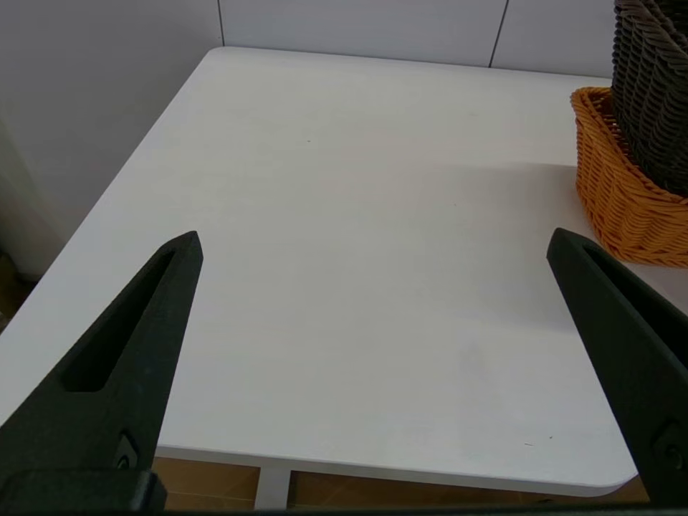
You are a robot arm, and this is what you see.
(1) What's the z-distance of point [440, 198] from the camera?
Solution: It's 458 mm away.
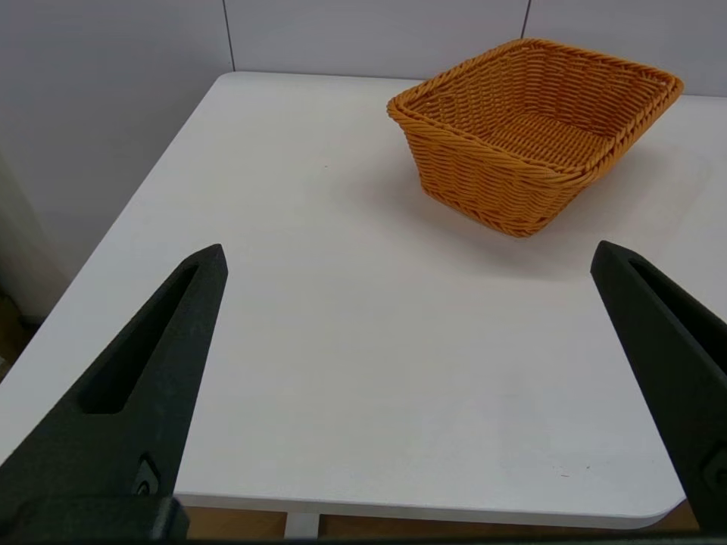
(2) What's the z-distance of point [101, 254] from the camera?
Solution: It's 408 mm away.
